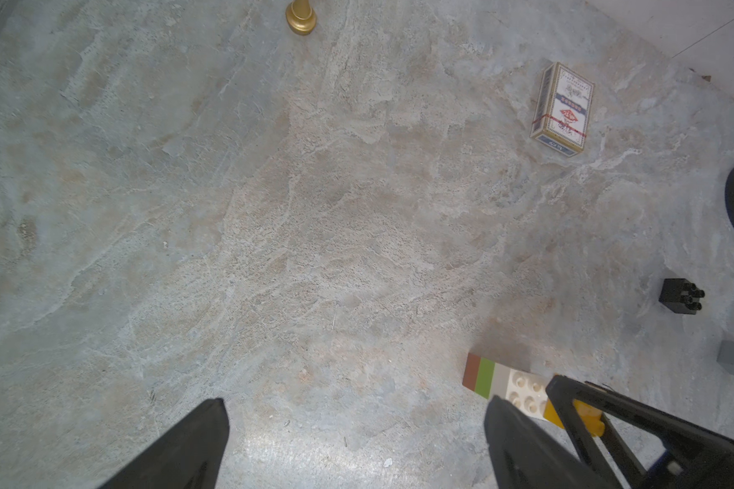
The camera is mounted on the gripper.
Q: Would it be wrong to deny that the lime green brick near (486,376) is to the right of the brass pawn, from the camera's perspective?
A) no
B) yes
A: B
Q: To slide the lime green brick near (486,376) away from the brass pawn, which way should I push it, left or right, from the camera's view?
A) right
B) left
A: A
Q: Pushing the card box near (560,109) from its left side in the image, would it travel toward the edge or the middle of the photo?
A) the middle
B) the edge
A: B
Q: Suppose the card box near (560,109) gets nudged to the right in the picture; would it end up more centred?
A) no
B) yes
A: A
